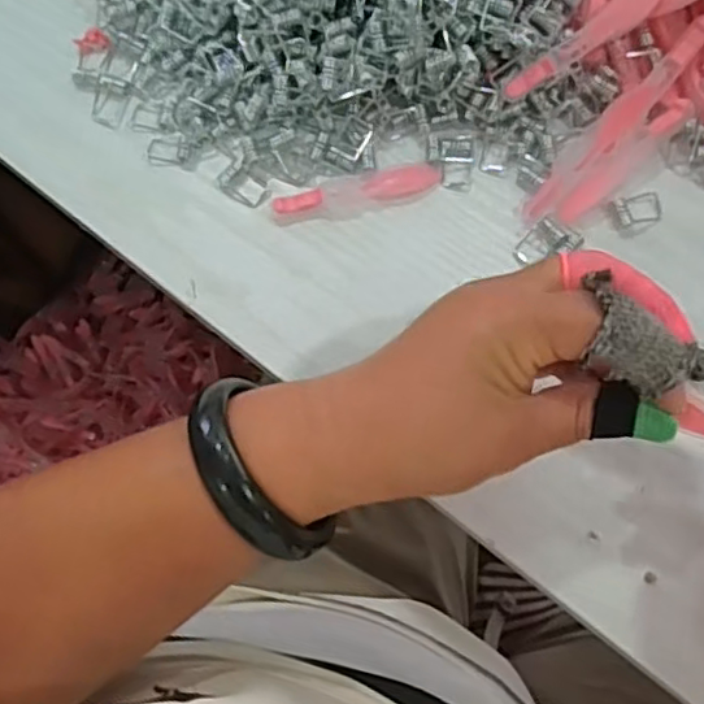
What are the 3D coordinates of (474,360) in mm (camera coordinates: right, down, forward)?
(38, 3, 241)

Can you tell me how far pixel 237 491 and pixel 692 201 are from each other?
0.241 meters

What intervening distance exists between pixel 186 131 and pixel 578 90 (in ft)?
0.615

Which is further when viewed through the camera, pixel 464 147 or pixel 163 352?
pixel 163 352

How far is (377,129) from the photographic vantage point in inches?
14.47

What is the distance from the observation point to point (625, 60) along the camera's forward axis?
354mm

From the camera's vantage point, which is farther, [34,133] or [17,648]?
[34,133]

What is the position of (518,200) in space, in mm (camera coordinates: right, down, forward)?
(77, -70, 355)

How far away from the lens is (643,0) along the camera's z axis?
333 millimetres

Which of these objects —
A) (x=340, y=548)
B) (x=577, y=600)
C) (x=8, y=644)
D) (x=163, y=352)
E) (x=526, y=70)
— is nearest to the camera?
(x=8, y=644)

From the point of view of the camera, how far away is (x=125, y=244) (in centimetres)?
36.7

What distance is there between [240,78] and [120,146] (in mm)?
68

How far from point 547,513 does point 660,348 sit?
10.5 centimetres

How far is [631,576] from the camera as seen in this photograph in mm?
309

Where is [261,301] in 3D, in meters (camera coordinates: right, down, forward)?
(-0.040, -0.023, 0.352)

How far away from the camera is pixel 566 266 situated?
266mm

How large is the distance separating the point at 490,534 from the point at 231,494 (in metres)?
0.111

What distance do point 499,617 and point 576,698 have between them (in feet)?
0.231

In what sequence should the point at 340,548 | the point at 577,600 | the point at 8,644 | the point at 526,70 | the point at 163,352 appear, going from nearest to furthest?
the point at 8,644
the point at 577,600
the point at 526,70
the point at 340,548
the point at 163,352

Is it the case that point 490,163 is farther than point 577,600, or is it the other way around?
point 490,163

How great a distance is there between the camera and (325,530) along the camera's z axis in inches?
11.54

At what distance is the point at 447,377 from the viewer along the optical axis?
0.246 metres

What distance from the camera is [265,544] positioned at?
28.1 centimetres
